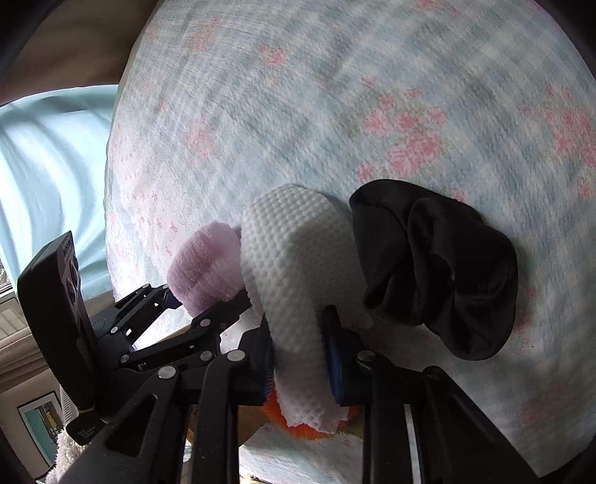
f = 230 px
closer one? point column 235, row 184 / point column 459, row 198
Answer: point column 459, row 198
I need to know which of point column 207, row 357 and point column 374, row 387 is farther from the camera.
Answer: point column 207, row 357
Distance of point column 235, row 184 relative to point column 459, row 198, in cm? Roughly is fine. Leave out the unit.
Answer: 14
